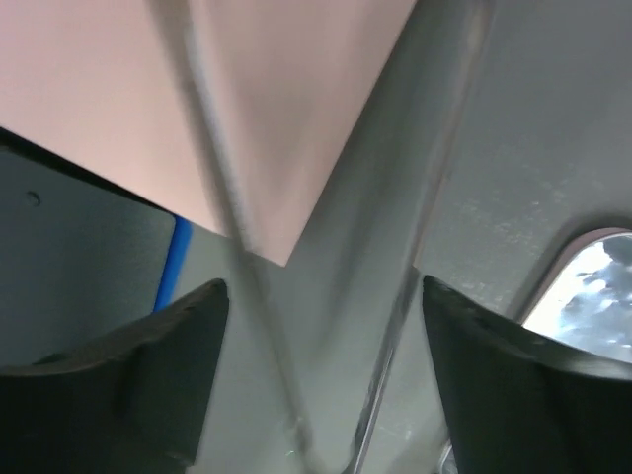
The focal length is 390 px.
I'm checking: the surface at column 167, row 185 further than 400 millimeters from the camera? no
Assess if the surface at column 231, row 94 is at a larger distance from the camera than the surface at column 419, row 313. no
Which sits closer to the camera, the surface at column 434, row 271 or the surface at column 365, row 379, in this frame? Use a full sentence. Weighing the surface at column 434, row 271 against the surface at column 365, row 379 for camera distance, the nearer is the surface at column 434, row 271.
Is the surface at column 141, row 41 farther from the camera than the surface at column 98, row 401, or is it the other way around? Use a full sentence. Comparing how far the surface at column 141, row 41 and the surface at column 98, row 401 are from the camera, the farther is the surface at column 141, row 41.
